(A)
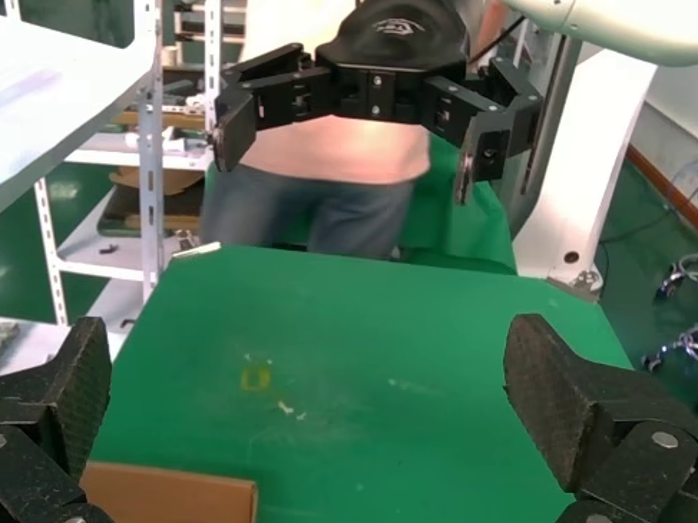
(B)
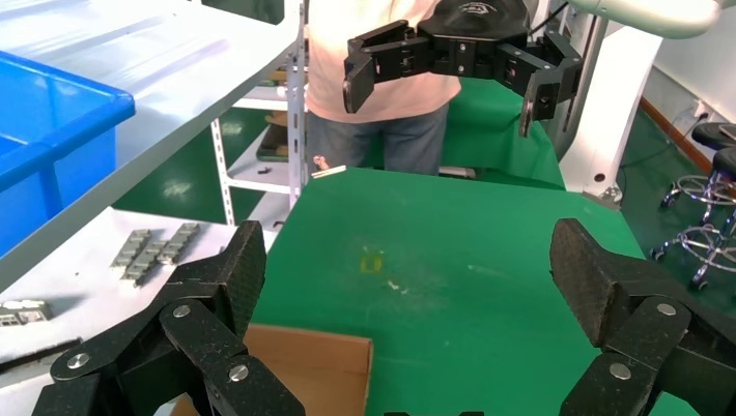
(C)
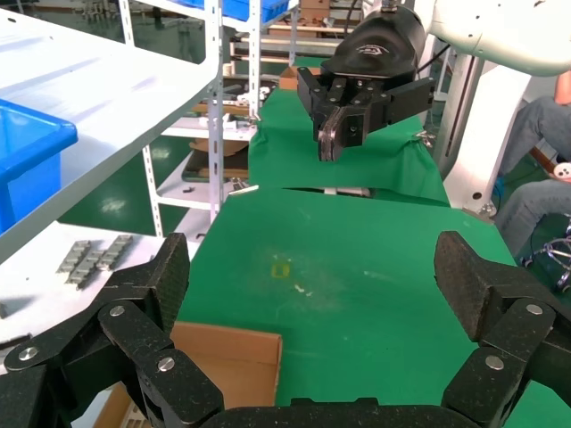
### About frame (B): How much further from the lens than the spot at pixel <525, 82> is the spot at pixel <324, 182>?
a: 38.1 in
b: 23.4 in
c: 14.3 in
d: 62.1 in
b

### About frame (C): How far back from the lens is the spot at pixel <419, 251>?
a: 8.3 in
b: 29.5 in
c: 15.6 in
b

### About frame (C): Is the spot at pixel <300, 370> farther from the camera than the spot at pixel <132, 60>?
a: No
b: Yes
a

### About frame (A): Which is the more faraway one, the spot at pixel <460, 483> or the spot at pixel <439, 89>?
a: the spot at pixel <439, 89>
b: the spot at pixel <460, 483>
b

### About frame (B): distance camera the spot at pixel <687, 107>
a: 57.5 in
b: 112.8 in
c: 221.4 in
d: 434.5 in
b

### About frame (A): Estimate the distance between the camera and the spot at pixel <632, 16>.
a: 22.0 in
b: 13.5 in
a

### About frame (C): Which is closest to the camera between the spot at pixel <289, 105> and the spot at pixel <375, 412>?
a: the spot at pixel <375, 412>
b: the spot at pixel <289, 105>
a

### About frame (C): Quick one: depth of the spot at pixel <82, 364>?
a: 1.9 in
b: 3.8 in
b

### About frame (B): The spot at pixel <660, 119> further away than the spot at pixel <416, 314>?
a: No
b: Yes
b

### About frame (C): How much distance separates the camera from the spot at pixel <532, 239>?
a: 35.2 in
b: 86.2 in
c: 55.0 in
b

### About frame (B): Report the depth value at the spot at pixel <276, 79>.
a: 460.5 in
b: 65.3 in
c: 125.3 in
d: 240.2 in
b

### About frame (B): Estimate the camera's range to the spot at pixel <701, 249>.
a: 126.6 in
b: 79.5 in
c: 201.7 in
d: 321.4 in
b

